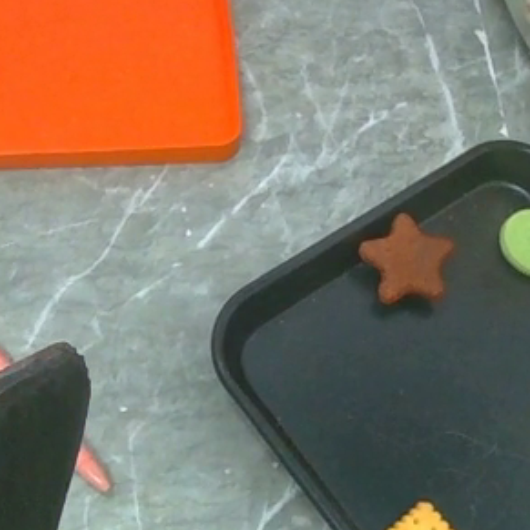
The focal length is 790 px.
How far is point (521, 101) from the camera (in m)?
0.522
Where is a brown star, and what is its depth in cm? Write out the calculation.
Location: (407, 254)
Endpoints: (365, 261), (449, 255)
Apparent span = √((449 - 365)² + (261 - 255)²) = 84 px
Actual span ≈ 4.6 cm
Depth = focal length · actual span / apparent span = 790 · 4.6 / 84 = 43.3 cm
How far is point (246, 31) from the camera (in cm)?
51.4
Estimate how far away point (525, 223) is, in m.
0.462
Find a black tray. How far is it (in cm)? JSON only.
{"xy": [381, 390], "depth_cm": 40.8}
